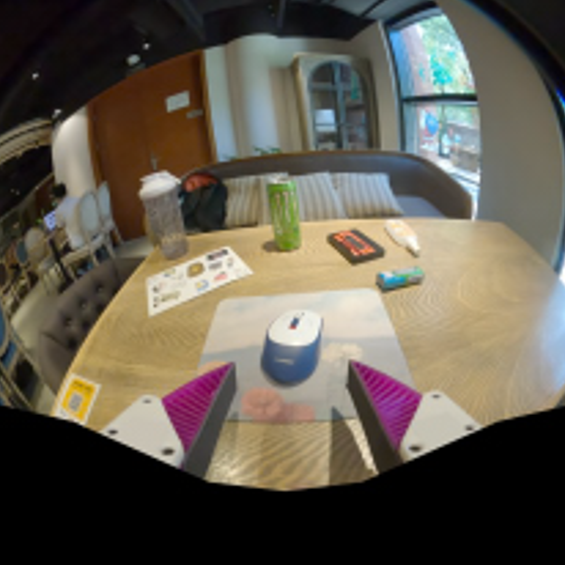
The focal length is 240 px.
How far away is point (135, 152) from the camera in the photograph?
245.2cm

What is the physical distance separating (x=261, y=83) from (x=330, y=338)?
3043 millimetres

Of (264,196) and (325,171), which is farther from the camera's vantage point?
(325,171)

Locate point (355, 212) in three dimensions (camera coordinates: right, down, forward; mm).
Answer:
(375, -359, 1164)

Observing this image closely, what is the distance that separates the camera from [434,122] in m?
1.38

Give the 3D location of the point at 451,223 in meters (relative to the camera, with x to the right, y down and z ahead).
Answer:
(0.497, -0.169, 0.562)

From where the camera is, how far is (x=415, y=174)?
1290mm

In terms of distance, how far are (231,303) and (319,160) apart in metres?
1.34

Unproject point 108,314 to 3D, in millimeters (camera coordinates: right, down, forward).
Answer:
(-370, 71, 406)

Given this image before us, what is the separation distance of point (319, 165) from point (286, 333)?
4.641 feet

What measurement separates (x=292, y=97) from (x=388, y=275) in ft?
9.44

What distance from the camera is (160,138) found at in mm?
2419

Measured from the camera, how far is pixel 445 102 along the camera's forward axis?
1.11 meters

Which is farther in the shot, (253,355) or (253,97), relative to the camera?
(253,97)

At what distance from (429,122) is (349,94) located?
3.426ft

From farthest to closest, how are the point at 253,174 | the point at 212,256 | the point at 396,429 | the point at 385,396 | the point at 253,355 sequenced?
the point at 253,174
the point at 212,256
the point at 253,355
the point at 385,396
the point at 396,429

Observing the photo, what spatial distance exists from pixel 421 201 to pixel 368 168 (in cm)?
39.8

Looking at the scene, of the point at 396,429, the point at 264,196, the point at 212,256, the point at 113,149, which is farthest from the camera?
the point at 113,149

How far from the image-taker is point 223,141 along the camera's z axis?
250.7 cm

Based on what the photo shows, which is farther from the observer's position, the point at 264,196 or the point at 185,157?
the point at 185,157

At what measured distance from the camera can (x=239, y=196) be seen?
4.525 ft

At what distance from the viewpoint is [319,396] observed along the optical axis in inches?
9.44

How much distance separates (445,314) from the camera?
302 millimetres
